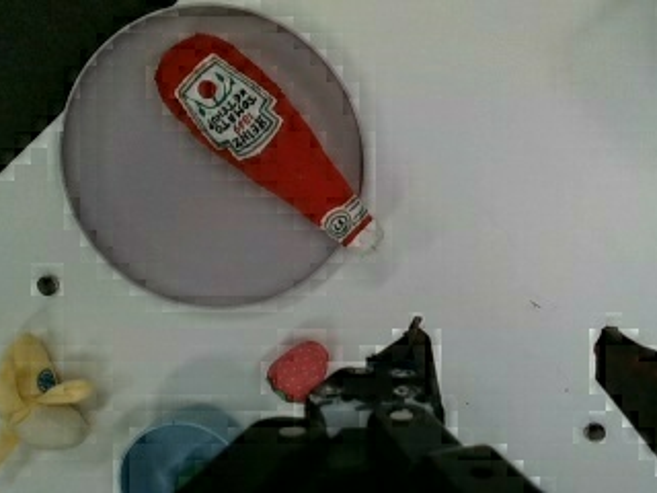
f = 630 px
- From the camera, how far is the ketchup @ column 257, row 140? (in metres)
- 0.490 metres
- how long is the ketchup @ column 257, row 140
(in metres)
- 0.217 metres
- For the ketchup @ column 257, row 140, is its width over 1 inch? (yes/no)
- Yes
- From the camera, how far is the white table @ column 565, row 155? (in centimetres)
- 54.0 centimetres
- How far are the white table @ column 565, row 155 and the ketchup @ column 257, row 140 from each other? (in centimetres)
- 25.6 centimetres
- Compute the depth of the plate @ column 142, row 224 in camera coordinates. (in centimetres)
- 52.5 centimetres
